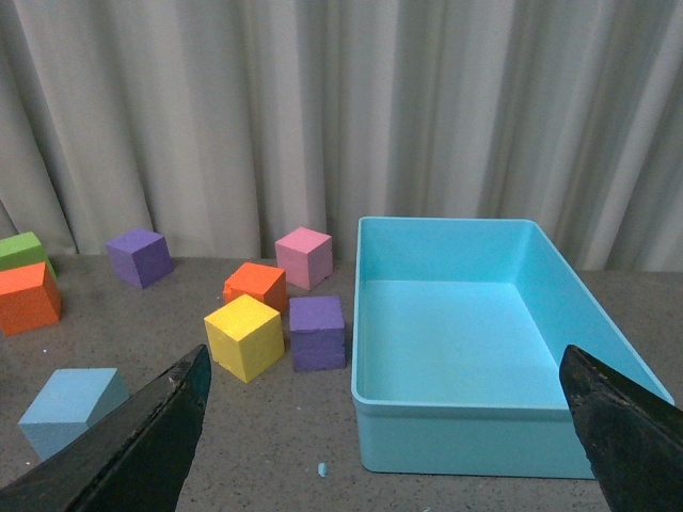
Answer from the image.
### the spot at (75, 212) or the spot at (374, 466) nearer to camera
The spot at (374, 466).

### Tell me if the spot at (478, 180) is farther away than the smooth block at (69, 410).
Yep.

### What is the depth value of the spot at (111, 376)? Give it in inches.
About 15.1 in.

### Let me know the depth of the spot at (437, 319). Give it in inches.
About 21.6 in.

### How far does the spot at (348, 270) lie from the point of view of this shot? Give it in inches.
About 26.0 in.

